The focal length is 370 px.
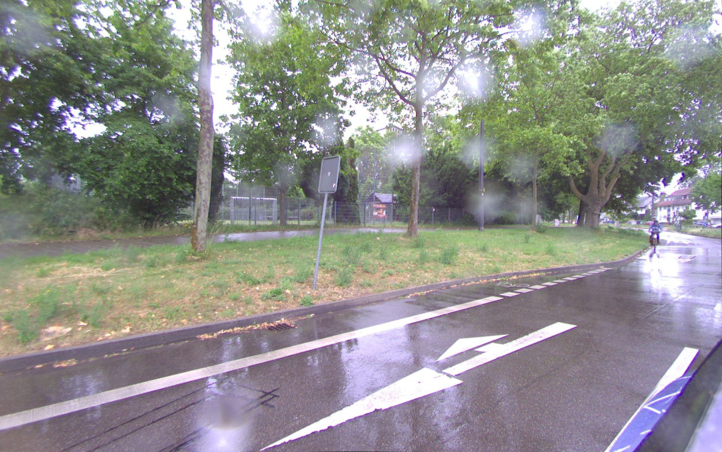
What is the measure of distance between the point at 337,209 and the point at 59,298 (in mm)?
18870

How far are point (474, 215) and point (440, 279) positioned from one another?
2723 cm

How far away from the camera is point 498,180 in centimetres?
3366

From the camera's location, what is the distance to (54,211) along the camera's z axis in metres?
11.9

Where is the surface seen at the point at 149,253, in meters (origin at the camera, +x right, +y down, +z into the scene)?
(-4.13, 0.61, 7.46)

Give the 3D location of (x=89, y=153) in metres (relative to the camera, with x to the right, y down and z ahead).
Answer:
(-9.61, -2.38, 13.45)

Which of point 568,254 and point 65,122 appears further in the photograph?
point 65,122

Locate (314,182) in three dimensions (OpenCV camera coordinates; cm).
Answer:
(-226, -203, 2033)

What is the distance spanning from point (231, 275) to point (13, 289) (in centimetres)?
315

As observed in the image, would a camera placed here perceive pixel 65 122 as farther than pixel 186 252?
Yes

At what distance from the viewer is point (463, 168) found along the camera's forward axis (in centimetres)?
3082

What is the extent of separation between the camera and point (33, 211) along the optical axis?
39.4 ft

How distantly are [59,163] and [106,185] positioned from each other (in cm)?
151

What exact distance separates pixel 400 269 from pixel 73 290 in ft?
21.1

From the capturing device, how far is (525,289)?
8.34m

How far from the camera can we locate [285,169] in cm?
1871

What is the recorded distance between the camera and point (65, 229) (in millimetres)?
11974

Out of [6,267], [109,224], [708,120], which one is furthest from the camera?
[708,120]

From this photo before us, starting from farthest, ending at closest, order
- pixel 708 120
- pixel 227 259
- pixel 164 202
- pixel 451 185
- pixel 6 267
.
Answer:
pixel 451 185 > pixel 708 120 > pixel 164 202 > pixel 227 259 > pixel 6 267

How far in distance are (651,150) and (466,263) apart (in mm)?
30030

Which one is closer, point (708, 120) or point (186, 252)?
point (186, 252)

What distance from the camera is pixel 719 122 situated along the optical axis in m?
24.2

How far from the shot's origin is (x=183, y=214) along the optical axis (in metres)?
62.2
